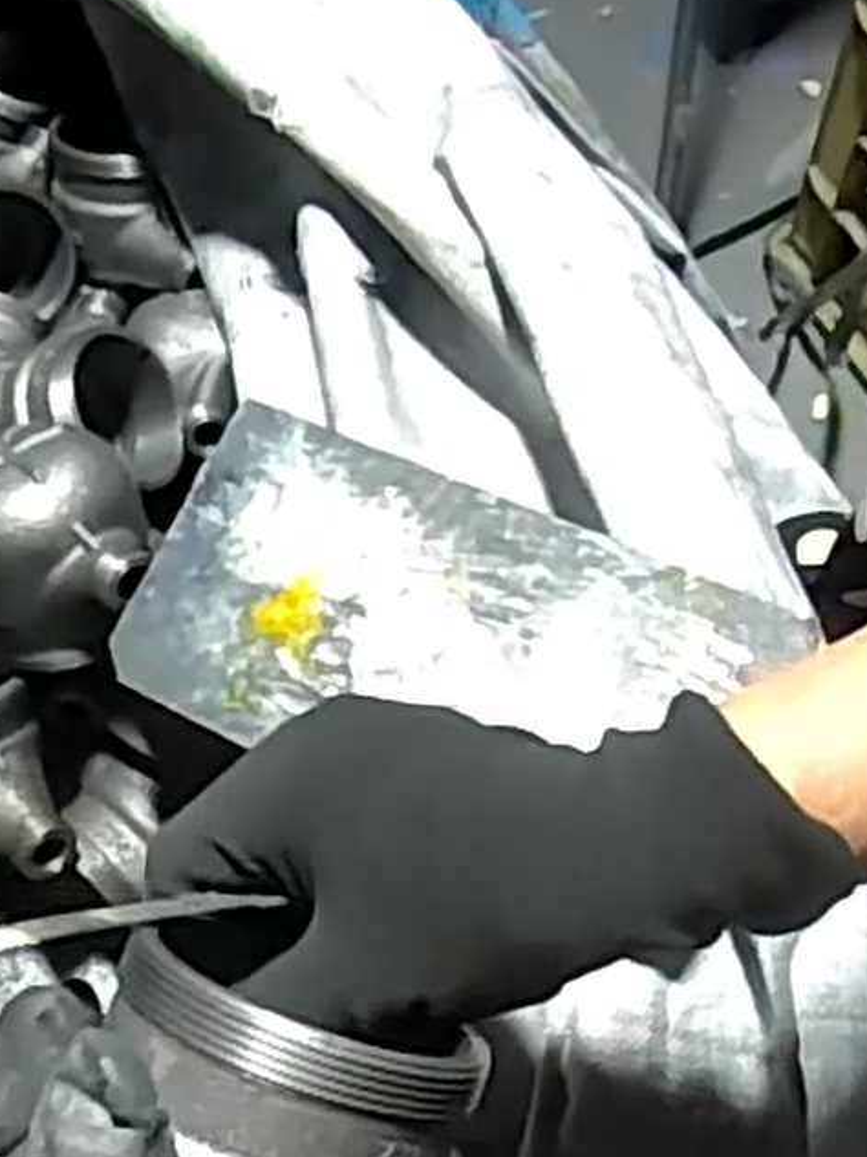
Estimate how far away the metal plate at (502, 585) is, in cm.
49.9
